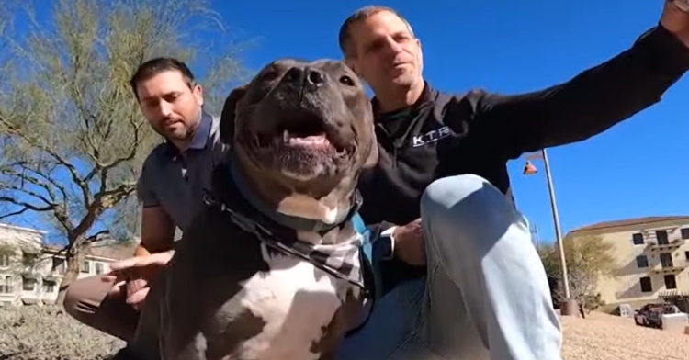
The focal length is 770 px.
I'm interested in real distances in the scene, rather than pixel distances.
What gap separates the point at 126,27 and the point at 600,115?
13.0 meters

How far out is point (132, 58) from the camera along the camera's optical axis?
1400 cm

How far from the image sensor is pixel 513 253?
1863 mm

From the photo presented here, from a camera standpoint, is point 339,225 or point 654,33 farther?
point 339,225

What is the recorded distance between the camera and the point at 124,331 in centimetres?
315

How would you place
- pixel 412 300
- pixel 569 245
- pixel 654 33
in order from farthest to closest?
1. pixel 569 245
2. pixel 412 300
3. pixel 654 33

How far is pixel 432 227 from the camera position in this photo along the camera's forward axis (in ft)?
6.69

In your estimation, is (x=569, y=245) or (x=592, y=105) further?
(x=569, y=245)

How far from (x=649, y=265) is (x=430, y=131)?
75474 millimetres

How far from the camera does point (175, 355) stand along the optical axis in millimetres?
2197

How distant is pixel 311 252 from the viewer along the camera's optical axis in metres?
2.35

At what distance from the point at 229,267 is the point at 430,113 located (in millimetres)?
935

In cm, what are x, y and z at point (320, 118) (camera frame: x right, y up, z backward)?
(-8, 19, -242)

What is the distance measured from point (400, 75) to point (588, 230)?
236ft

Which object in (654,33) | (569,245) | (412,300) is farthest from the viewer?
(569,245)

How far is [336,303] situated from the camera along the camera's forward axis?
7.67ft

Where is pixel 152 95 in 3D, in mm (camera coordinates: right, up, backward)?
(-889, 392, -3568)

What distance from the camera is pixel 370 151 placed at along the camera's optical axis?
8.71 ft

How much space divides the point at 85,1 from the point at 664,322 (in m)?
17.7

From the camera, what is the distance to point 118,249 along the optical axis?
16.8 metres

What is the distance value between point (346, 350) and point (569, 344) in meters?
9.87

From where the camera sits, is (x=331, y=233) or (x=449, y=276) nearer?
(x=449, y=276)

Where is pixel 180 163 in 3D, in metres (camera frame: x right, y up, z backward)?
(-0.70, 0.07, -3.29)
